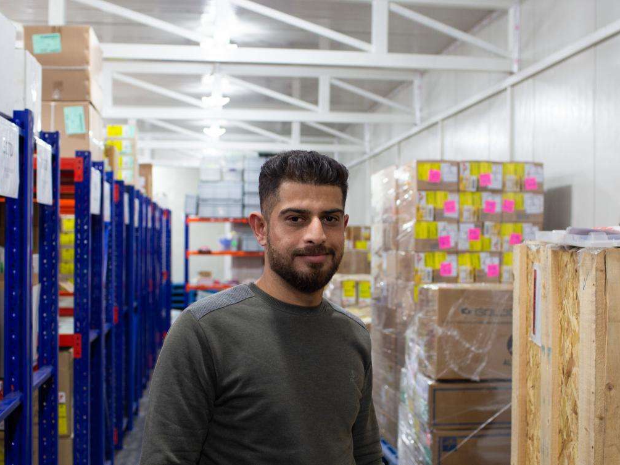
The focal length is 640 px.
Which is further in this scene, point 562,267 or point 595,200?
point 595,200

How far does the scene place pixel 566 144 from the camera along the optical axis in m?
5.93

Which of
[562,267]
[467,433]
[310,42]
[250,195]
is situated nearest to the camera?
[562,267]

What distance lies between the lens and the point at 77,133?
13.4 ft

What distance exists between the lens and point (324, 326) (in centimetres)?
178

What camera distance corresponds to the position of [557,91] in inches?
238

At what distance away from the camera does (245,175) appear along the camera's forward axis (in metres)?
11.1

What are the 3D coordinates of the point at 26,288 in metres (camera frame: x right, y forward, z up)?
(-1.15, 2.59, -0.23)

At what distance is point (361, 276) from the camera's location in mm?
7504

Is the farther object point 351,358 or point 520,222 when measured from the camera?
point 520,222

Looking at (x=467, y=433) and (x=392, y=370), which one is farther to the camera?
(x=392, y=370)

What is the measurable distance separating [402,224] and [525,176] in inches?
45.2

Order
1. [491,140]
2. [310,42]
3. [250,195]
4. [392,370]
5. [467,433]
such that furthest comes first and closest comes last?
1. [250,195]
2. [310,42]
3. [491,140]
4. [392,370]
5. [467,433]

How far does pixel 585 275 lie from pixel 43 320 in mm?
2483

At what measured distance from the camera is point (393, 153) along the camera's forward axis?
474 inches

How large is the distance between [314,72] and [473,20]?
2548mm

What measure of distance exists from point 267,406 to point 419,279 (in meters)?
3.83

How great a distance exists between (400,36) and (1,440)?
717cm

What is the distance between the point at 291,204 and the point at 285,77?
954cm

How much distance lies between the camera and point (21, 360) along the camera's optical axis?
260 centimetres

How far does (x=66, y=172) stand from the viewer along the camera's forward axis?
4099 mm

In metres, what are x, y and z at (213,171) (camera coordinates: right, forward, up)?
(-1.67, 11.09, 1.07)

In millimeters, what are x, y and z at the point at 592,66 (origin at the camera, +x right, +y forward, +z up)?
(2429, 5433, 1424)
